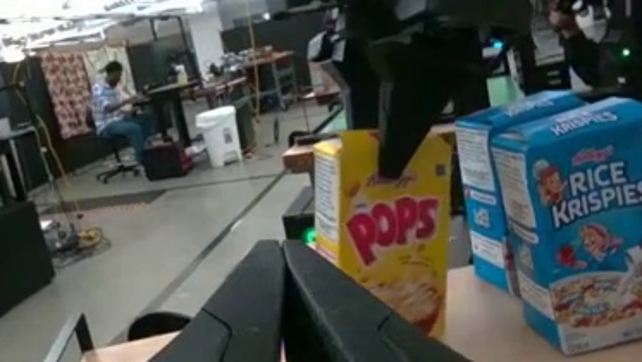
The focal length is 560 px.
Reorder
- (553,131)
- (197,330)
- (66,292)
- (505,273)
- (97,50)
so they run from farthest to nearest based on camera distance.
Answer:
(97,50) > (66,292) > (505,273) > (553,131) > (197,330)

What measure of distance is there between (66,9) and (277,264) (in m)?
6.085

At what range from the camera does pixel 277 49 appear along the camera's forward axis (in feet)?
19.410

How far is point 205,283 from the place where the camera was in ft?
10.571

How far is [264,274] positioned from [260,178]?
17.113 ft

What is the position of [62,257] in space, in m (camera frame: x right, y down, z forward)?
(-2.014, 0.601, 4.110)

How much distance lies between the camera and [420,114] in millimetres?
329

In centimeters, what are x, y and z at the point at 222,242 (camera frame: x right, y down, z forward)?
(-69.6, 42.7, 386.3)

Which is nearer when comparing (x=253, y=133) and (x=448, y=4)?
(x=448, y=4)

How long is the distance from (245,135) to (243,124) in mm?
117

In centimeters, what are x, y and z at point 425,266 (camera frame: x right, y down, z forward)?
(6.3, 5.2, 35.8)

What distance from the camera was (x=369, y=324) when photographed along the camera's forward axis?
0.073 m

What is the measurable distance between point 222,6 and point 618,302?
5.901 metres

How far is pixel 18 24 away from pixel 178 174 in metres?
2.250

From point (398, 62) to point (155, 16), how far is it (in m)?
5.731

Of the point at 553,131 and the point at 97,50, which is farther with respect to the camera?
the point at 97,50

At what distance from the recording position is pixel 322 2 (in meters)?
0.336

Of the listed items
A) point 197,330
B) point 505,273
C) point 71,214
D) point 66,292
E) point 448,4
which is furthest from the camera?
point 71,214

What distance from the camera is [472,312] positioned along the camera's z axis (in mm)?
398

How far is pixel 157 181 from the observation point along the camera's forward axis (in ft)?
19.378

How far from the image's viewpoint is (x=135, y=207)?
512.1 centimetres

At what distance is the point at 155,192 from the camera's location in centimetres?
551.5
